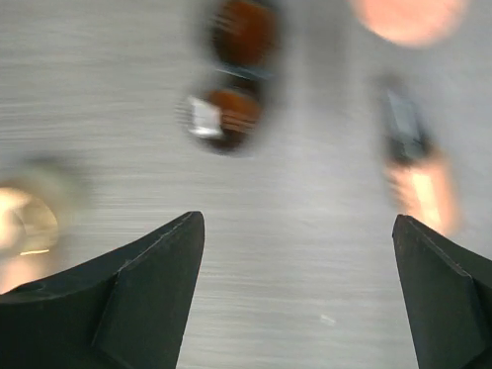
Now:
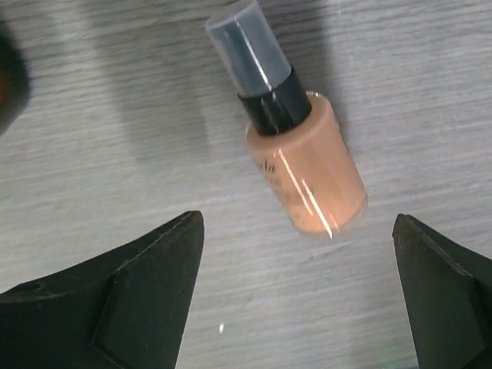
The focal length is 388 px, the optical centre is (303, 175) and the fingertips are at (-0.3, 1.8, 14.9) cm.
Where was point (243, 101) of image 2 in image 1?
[389, 141]
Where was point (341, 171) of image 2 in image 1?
[440, 197]
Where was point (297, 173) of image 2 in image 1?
[412, 189]
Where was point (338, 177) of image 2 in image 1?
[439, 202]
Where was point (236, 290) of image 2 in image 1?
[349, 285]
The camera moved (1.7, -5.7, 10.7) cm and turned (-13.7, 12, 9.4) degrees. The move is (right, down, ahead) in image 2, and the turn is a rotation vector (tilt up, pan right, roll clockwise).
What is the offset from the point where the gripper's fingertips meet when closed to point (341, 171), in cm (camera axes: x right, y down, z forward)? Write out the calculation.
In image 1: (440, 197)
Lens distortion: small
With the camera's turn undone = (440, 197) rotated by (13.7, -12, -9.4) degrees = (350, 89)
Parallax in y = 89 - 171 = -82 px
Pixels from centre = 89 - 175 = -86 px
Depth = (focal length · move down - pixels from centre · move ahead) / parallax = (388 · (-5.7) - (-86) · 10.7) / (-82) = (-2211.6 - (-920.2)) / (-82) = -1291.4 / (-82) = 15.7 cm
Right of the camera = (x - centre x) · depth / focal length = (341 - 303) · 15.7 / 388 = 1.5 cm
Down from the camera = (y - centre y) · depth / focal length = (171 - 175) · 15.7 / 388 = -0.2 cm
Offset = (right, down, depth) - fingertips = (1.5, -0.2, 15.7) - (-0.3, 1.8, 14.9) = (1.8, -2.0, 0.8) cm
Between the fingers? no
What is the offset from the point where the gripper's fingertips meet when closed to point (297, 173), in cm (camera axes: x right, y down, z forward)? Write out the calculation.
In image 1: (412, 189)
Lens distortion: small
With the camera's turn undone = (412, 189) rotated by (13.7, -12, -9.4) degrees = (323, 85)
Parallax in y = 85 - 173 = -88 px
Pixels from centre = 85 - 175 = -90 px
Depth = (focal length · move down - pixels from centre · move ahead) / parallax = (388 · (-5.7) - (-90) · 10.7) / (-88) = (-2211.6 - (-963)) / (-88) = -1248.6 / (-88) = 14.2 cm
Right of the camera = (x - centre x) · depth / focal length = (297 - 303) · 14.2 / 388 = -0.2 cm
Down from the camera = (y - centre y) · depth / focal length = (173 - 175) · 14.2 / 388 = -0.1 cm
Offset = (right, down, depth) - fingertips = (-0.2, -0.1, 14.2) - (-0.3, 1.8, 14.9) = (0.1, -1.9, -0.7) cm
Between the fingers? maybe
